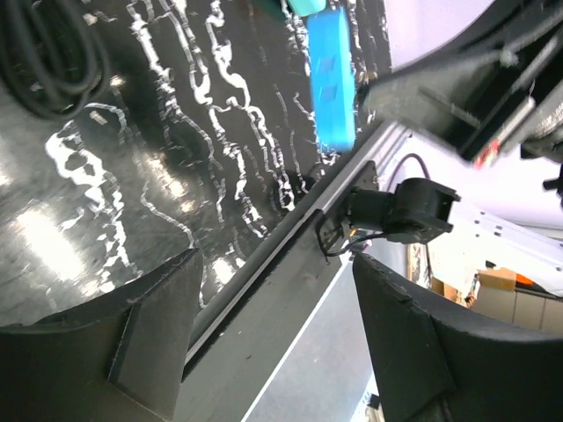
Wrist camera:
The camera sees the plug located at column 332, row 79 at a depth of seventeen centimetres.
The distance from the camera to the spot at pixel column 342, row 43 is sixteen centimetres.
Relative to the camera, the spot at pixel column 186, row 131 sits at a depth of thirty centimetres.
